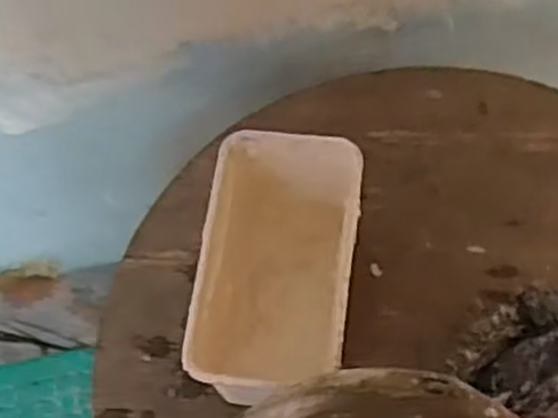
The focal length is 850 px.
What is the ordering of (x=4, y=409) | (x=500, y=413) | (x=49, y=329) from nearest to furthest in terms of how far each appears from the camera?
(x=500, y=413) < (x=4, y=409) < (x=49, y=329)

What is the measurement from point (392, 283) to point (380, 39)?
0.281 metres

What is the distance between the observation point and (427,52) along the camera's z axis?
3.007 feet

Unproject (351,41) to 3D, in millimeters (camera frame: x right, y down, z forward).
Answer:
(74, -170, 889)

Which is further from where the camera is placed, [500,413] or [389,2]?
[389,2]

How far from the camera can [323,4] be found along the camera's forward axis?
2.687 ft

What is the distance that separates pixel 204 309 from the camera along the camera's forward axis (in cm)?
61.5

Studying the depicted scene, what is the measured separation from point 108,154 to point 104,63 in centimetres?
17.9

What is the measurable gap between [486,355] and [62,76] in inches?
18.11

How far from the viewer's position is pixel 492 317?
73.0 cm

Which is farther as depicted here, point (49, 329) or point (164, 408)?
point (49, 329)

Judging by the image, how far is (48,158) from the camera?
0.948m

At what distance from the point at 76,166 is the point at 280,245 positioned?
34.4cm

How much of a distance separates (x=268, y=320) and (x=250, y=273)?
0.140 feet

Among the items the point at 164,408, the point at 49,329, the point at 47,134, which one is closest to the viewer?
the point at 164,408

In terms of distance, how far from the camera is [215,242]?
643mm

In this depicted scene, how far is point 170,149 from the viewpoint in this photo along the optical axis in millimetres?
982

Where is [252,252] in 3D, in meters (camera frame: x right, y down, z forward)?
(-0.023, 0.037, 0.714)

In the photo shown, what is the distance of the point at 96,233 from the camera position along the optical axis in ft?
3.637

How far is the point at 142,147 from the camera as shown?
38.10 inches

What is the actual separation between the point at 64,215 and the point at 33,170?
120mm

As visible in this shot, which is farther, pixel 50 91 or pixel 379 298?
pixel 50 91

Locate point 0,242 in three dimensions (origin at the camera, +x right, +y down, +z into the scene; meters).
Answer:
(-0.355, 0.042, 1.086)
